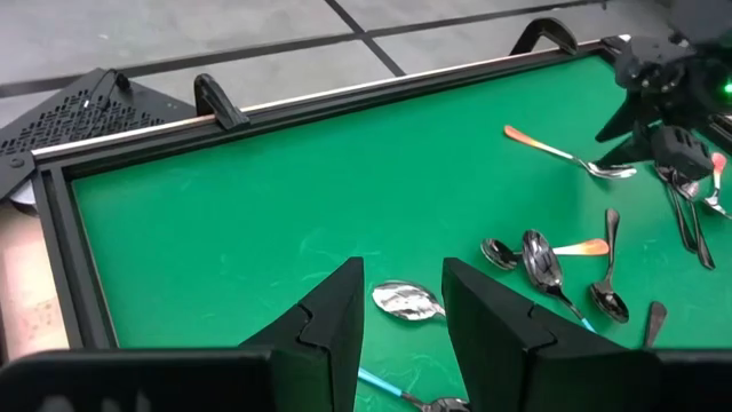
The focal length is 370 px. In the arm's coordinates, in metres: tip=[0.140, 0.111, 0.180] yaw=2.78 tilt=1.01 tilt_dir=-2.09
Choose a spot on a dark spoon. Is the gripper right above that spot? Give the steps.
Dark spoon: at (606, 298)
Where the gripper would land: (322, 394)
Gap right in the image ≈ 0.261 m
Gap up in the image ≈ 0.090 m
Image right, in the arm's axes = (cos(yaw), sin(yaw)) = (cos(2.78), sin(2.78)) = (-0.935, 0.354)
Image up, in the arm's axes = (-sin(yaw), cos(yaw)) = (-0.354, -0.935)
Move = gap right × image right + gap up × image up = 0.261 × (-0.935, 0.354) + 0.090 × (-0.354, -0.935) = (-0.276, 0.008) m
Goal = tip + move = (0.140, 0.111) + (-0.276, 0.008) = (-0.136, 0.119) m
Distance to move = √((-0.276)² + 0.008²) = 0.276 m
Lined up (within 0.02 m)? 0.276 ≥ 0.02, so no
